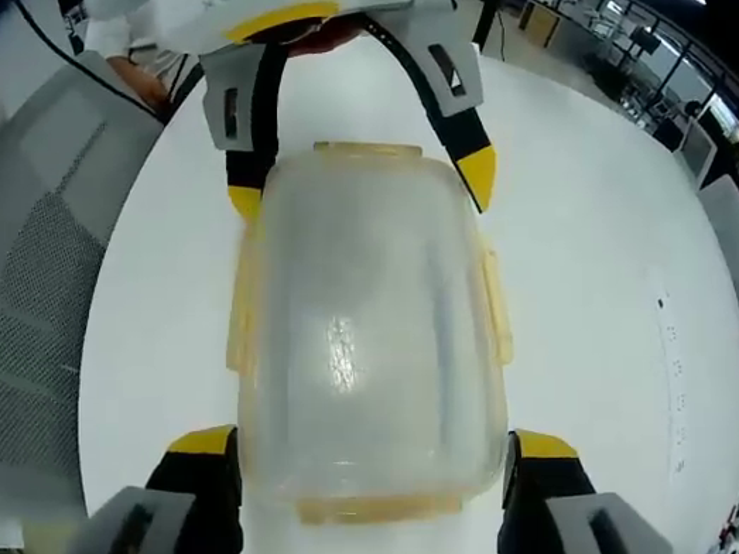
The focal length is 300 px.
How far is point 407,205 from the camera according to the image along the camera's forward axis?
0.579 ft

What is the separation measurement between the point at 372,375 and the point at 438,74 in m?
0.145

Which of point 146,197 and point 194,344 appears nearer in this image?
point 194,344

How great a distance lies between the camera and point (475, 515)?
139mm

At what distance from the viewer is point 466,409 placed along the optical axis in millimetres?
132

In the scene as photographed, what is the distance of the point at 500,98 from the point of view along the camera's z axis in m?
0.342

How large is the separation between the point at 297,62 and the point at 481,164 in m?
0.362

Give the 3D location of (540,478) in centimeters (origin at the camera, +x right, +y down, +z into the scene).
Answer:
(4.9, 5.7, 5.9)

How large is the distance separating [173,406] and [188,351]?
41mm

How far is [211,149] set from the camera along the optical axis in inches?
9.86

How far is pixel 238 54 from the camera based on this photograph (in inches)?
3.65

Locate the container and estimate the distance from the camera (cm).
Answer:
(368, 337), 15.5 cm

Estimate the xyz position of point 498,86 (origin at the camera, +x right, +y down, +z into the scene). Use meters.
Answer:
(0.198, -0.296, 0.360)

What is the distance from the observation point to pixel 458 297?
16.0 cm

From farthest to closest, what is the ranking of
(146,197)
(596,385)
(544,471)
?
(146,197) > (596,385) > (544,471)

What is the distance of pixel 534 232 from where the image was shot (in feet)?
0.780

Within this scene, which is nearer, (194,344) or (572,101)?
(194,344)

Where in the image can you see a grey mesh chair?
(13,294)

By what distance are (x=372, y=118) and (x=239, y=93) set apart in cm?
20.0
